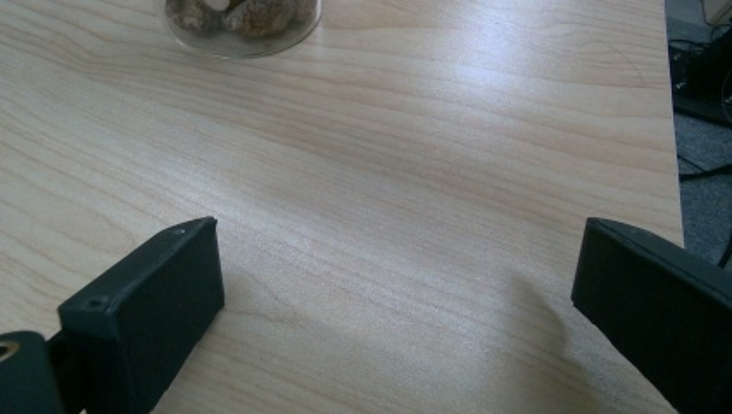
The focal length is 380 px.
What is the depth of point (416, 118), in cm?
13.2
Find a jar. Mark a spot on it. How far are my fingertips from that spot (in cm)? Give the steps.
Where the fingertips would meet: pixel (395, 228), depth: about 11.2 cm
Jar: pixel (225, 28), depth: about 13.0 cm
Forward = object depth - fingertip depth = 13.0 - 11.2 = 1.8 cm
Right of the fingertips: about -5.8 cm
Down from the fingertips: about -6.9 cm
Total distance = sqrt(forward^2 + right^2 + down^2) = sqrt(1.8^2 + (-5.8)^2 + (-6.9)^2) = 9.2 cm
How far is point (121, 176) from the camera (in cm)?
11.2
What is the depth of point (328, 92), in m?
0.14
